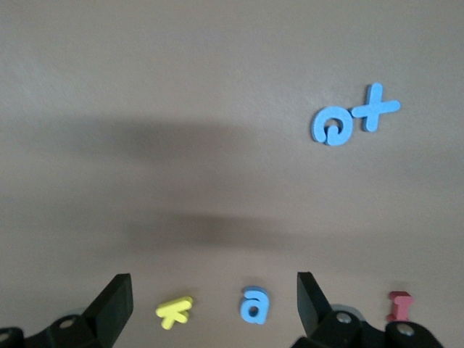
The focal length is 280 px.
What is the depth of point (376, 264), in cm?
25.4
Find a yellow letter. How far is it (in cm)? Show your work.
Location: (175, 311)
Edge pixels: (171, 300), (181, 322)
Size in the image = √((181 − 171)² + (322 − 300)²) = 24 px
Physical size ≈ 2.2 cm
Distance = focal length × physical size / size in the image = 280 × 2.2 / 24 = 25.7 cm
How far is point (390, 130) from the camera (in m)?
0.23
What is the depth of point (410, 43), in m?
0.22
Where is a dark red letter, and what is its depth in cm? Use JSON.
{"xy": [399, 304], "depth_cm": 25.2}
